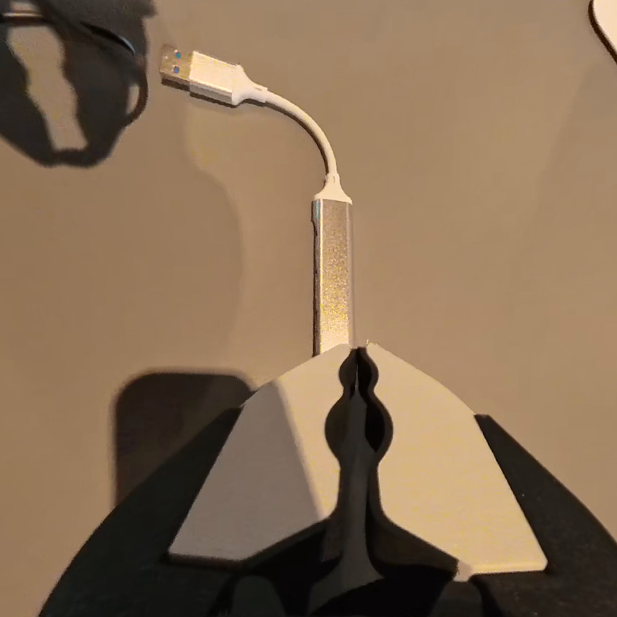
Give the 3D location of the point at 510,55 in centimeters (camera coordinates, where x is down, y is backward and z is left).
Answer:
(-14.4, -24.5, -11.9)

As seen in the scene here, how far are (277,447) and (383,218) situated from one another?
5.33 inches

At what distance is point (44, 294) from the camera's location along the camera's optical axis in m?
0.16

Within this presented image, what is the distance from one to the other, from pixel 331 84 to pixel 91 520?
214 mm

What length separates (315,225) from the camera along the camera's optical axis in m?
0.18

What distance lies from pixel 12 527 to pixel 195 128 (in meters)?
0.17

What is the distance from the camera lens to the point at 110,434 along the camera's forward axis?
142 mm

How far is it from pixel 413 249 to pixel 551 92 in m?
0.14

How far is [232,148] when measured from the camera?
0.20m

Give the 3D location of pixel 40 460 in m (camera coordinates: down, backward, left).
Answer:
(0.051, -0.137, 0.087)

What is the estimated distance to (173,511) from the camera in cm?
6.9

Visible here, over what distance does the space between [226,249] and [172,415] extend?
7.1cm

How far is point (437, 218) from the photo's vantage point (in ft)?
0.64

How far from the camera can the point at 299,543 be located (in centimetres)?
6.2

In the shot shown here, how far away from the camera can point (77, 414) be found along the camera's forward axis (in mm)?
144

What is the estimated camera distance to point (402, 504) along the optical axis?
67 millimetres

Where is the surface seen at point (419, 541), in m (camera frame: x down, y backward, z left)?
(0.039, -0.060, -0.019)
